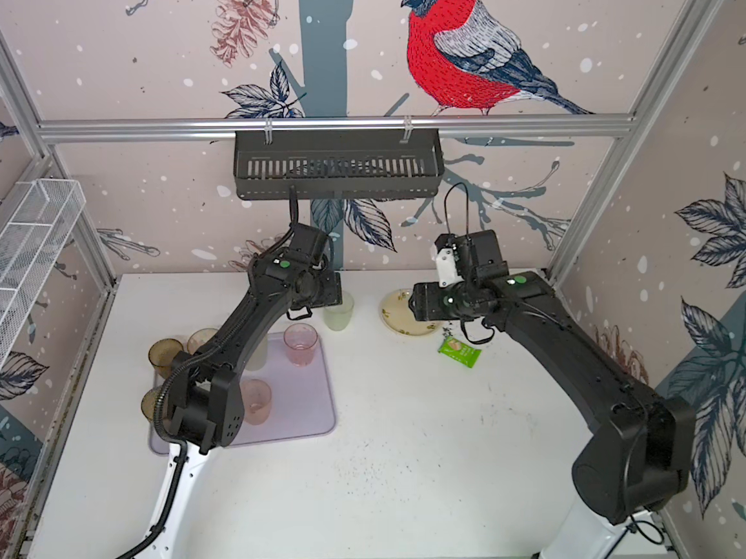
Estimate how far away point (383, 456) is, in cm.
91.3
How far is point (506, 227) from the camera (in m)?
1.166
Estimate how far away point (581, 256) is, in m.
1.176
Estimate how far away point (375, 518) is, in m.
0.847
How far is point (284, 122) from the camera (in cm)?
94.9
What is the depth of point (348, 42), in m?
0.860
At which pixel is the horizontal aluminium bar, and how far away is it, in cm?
(499, 123), 92.9 cm
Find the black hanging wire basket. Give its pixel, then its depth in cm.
(269, 164), 95.2 cm
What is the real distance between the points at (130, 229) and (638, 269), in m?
1.129
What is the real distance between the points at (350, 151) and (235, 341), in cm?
52.5
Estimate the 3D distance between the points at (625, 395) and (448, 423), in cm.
49.5
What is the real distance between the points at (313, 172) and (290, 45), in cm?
27.0
